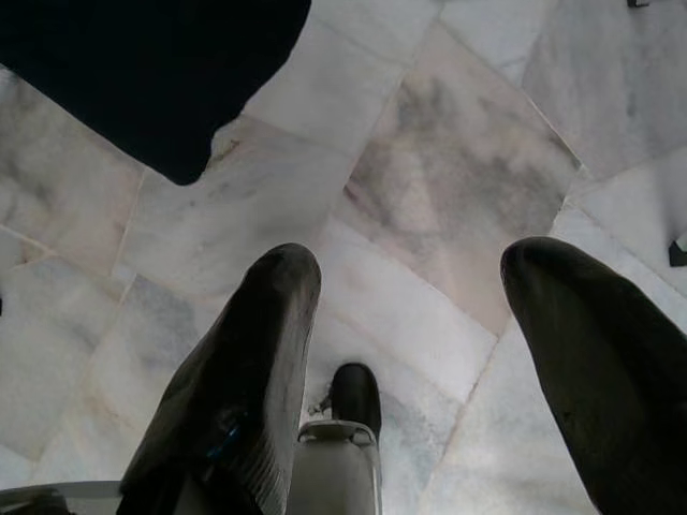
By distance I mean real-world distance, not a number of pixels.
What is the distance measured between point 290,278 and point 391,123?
2.145ft

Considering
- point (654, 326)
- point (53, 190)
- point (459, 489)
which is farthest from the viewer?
point (53, 190)

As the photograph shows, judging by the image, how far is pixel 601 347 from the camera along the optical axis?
66 mm

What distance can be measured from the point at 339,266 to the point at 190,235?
24.8 centimetres

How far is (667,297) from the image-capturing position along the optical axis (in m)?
0.629

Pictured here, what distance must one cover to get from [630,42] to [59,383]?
1.059 m

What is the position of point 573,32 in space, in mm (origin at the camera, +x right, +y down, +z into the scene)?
(369, -358, 693)

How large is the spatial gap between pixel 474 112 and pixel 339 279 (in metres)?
0.341

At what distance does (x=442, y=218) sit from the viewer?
2.185 ft

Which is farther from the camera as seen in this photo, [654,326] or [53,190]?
[53,190]

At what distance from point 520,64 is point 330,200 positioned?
37.5 centimetres

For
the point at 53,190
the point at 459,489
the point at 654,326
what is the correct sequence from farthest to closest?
the point at 53,190 > the point at 459,489 > the point at 654,326

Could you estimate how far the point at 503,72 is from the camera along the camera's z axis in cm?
69.2

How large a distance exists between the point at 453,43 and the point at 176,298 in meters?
0.609

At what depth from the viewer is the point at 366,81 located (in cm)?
70.8

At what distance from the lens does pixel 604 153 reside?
662 mm

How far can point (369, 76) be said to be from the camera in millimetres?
709

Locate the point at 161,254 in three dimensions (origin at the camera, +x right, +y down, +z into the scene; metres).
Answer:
(-0.296, 0.000, 0.699)

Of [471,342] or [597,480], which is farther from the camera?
[471,342]

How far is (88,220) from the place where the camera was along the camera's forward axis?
721 mm

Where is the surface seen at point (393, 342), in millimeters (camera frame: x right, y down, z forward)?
(73, 131, 645)

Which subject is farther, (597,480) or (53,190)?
(53,190)

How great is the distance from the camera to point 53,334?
70.1 centimetres
